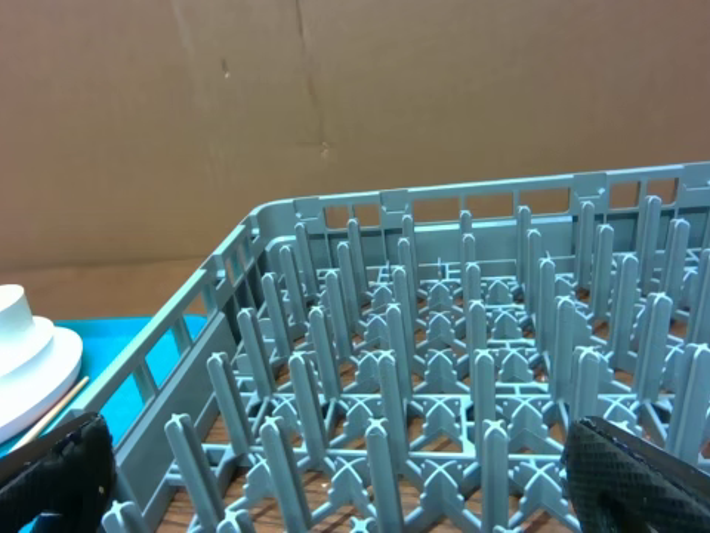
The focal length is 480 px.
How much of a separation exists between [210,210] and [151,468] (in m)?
0.41

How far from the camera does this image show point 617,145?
0.53 metres

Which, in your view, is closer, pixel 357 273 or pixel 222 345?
pixel 222 345

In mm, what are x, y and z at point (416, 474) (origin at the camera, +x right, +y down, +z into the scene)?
(36, 121, 281)

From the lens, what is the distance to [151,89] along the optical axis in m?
0.58

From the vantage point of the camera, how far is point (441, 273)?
48.9 cm

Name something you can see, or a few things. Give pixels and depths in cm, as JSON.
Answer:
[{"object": "cardboard wall", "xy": [312, 102], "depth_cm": 56.2}]

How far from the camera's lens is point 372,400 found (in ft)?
1.14

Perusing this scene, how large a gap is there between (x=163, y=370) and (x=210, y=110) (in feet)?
1.07

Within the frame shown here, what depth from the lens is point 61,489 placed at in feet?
0.25

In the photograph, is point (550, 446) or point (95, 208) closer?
point (550, 446)

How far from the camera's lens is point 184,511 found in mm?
302

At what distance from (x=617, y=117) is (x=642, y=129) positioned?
0.098 ft

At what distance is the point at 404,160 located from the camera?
57.6 centimetres

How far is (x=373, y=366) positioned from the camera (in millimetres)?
380

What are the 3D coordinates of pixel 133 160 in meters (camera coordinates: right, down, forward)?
(-0.297, -0.142, 0.632)

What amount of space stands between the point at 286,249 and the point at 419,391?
0.633 ft
